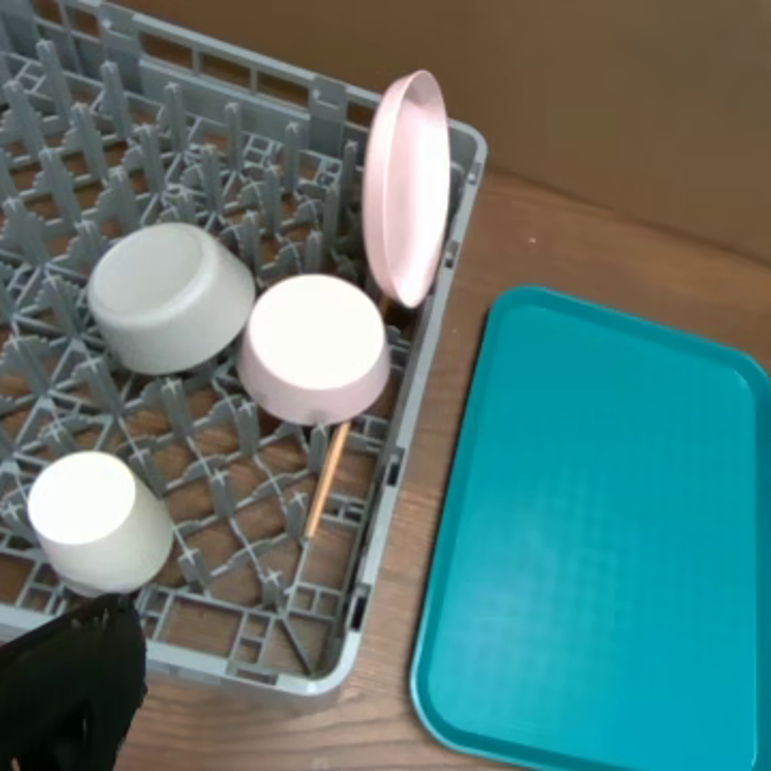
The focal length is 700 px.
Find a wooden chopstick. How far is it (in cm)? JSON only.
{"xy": [324, 478], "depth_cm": 52.7}
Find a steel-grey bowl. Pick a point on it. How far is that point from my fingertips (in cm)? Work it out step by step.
Where the fingertips would meet: pixel (472, 633), depth: about 9.5 cm
Steel-grey bowl: pixel (170, 303), depth: about 47.3 cm
Forward = object depth - fingertip depth = 47.3 - 9.5 = 37.8 cm
Right of the fingertips: about -21.0 cm
Down from the fingertips: about -9.1 cm
Total distance = sqrt(forward^2 + right^2 + down^2) = sqrt(37.8^2 + (-21.0)^2 + (-9.1)^2) = 44.2 cm
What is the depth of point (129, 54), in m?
0.619
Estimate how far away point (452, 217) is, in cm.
64.6
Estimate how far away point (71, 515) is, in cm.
39.0
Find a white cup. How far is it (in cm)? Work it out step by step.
Pixel: (99, 521)
Opposite edges: (53, 569), (143, 479)
Apparent span = sqrt((143 - 53)^2 + (569 - 479)^2) = 127 px
Physical span: about 7.0 cm
Depth = focal length * physical span / apparent span = 700 * 7.0 / 127 = 38.6 cm
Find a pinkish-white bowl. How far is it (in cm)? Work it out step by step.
Pixel: (313, 348)
Opposite edges: (313, 275), (313, 425)
Apparent span = 425 - 275 = 150 px
Physical span: about 11.3 cm
Depth = focal length * physical span / apparent span = 700 * 11.3 / 150 = 52.7 cm
